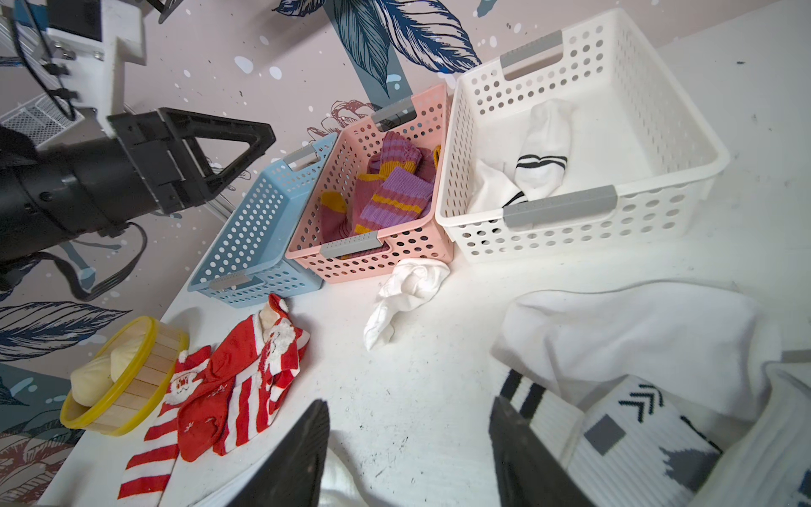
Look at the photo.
Which direction and how far sideways to align the fingertips with the white basket near 649,157?
251 mm to the right
I need to line up with the white sock near 542,162. How far sideways?
159 mm to the right
Which way is the pink basket near 418,238 from the gripper, left or right?
right
Give me the range from the camera to the white sock near 542,162.
340 mm
Forward distance along the approach axis, fingertips to the pink basket near 418,238?
218 mm
How far must you still advance to be level with the white basket near 649,157?
247 mm
